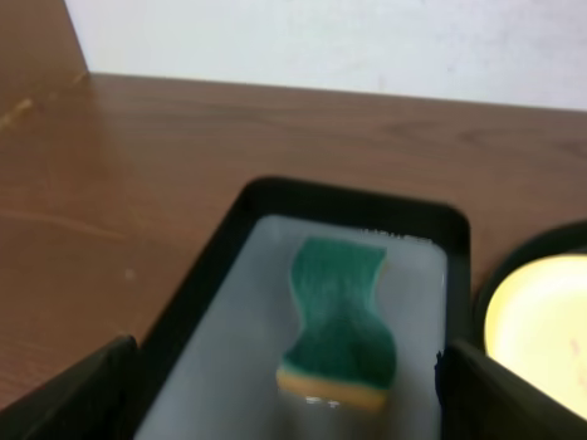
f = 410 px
The sponge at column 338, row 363: how far above or below the gripper axis, as the wrist camera sees it, in inches? Digits only. Count up as positive.
-4.4
Would the gripper still be short of the pale yellow round plastic plate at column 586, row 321 after advancing 3 inches in the direction it points? Return a boolean.
True
Forward distance along the gripper's axis, fingertips to the sponge, in inches? Digits only.
4.1
hmm, the sponge... left of my hand or right?
right
Sideways adjustment for the pale yellow round plastic plate, in inches? Digits only. Use signs: + is right.
+8.2
